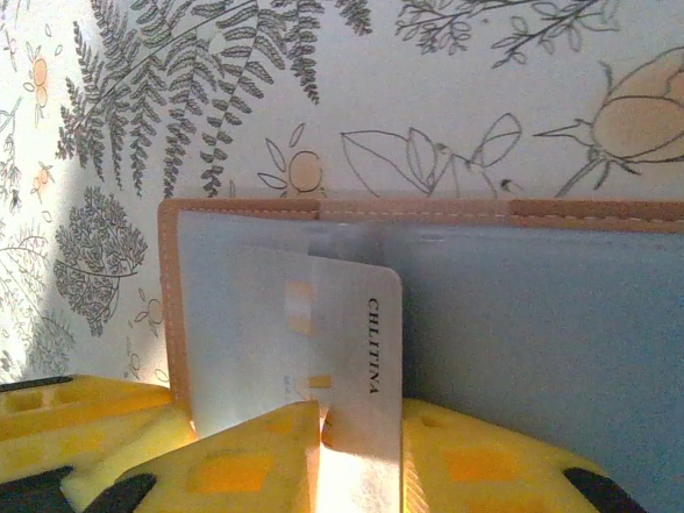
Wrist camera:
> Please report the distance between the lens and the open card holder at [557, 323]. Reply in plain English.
74 mm or so.
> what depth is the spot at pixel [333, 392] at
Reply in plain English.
I'd estimate 99 mm.
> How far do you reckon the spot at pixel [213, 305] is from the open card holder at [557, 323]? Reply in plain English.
Around 85 mm.
